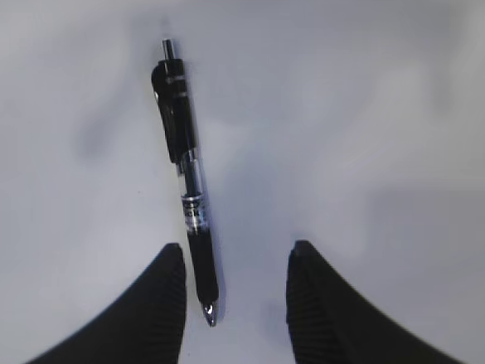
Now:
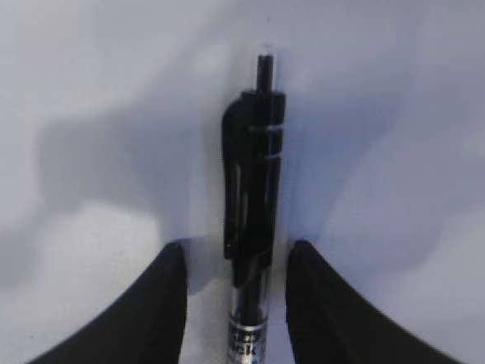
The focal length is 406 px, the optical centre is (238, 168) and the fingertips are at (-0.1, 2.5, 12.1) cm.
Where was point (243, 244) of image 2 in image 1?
[177, 147]
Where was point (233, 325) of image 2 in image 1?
[183, 200]
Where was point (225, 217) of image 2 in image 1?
[165, 136]
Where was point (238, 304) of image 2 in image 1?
[184, 186]
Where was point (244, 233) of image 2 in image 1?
[176, 141]
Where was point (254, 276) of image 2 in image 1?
[186, 166]
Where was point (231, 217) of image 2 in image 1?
[168, 137]
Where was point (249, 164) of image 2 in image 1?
[170, 101]
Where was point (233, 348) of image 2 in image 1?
[186, 215]
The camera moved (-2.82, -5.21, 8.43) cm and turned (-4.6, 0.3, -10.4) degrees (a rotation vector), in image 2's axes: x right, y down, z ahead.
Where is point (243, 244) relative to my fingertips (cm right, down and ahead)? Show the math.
Same point in image 1: (177, 147)
Lens distortion: small
Without the rotation = (177, 147) rotated by (4.6, -0.3, 10.4) degrees = (182, 103)
Disparity in y = 103 − 244 = -141 px
Pixels from centre = 103 − 168 = -65 px
Depth = (focal length × move down − pixels from centre × move ahead) / disparity = (406 × (-5.21) − (-65) × 8.43) / (-141) = (-2115.26 − (-547.95)) / (-141) = -1567.31 / (-141) = 11.1 cm
Right of the camera = (x − centre x) × depth / focal length = (243 − 238) × 11.1 / 406 = 0.1 cm
Down from the camera = (y − centre y) × depth / focal length = (244 − 168) × 11.1 / 406 = 2.1 cm
Offset = (right, down, depth) − fingertips = (0.1, 2.1, 11.1) − (-0.1, 2.5, 12.1) = (0.2, -0.4, -1.0) cm
Between the fingers? yes
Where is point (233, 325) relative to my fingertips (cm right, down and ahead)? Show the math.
Same point in image 1: (183, 200)
Lens distortion: small
Without the rotation = (183, 200) rotated by (4.6, -0.3, 10.4) degrees = (179, 157)
Disparity in y = 157 − 325 = -168 px
Pixels from centre = 157 − 168 = -11 px
Depth = (focal length × move down − pixels from centre × move ahead) / disparity = (406 × (-5.21) − (-11) × 8.43) / (-168) = (-2115.26 − (-92.73)) / (-168) = -2022.53 / (-168) = 12.0 cm
Right of the camera = (x − centre x) × depth / focal length = (233 − 238) × 12.0 / 406 = -0.1 cm
Down from the camera = (y − centre y) × depth / focal length = (325 − 168) × 12.0 / 406 = 4.6 cm
Offset = (right, down, depth) − fingertips = (-0.1, 4.6, 12.0) − (-0.1, 2.5, 12.1) = (0.0, 2.1, -0.1) cm
Between the fingers? no
